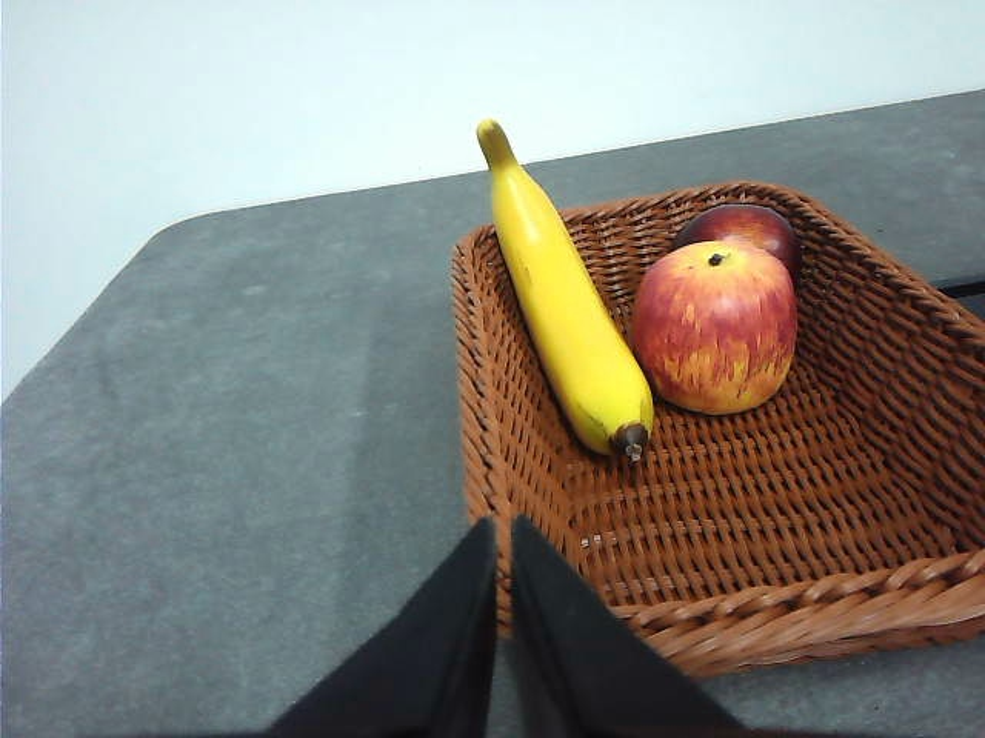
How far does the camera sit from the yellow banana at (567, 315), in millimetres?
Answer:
The camera is 322 millimetres from the yellow banana at (567, 315).
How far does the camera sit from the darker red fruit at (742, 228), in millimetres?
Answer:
The camera is 331 millimetres from the darker red fruit at (742, 228).
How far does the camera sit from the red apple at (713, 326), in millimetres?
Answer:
The camera is 281 millimetres from the red apple at (713, 326).
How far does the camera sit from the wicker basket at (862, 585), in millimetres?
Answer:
The camera is 176 millimetres from the wicker basket at (862, 585).
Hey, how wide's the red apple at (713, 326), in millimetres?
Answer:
Approximately 68 millimetres.
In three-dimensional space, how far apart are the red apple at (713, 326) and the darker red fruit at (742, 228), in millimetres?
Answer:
Looks like 76 millimetres.
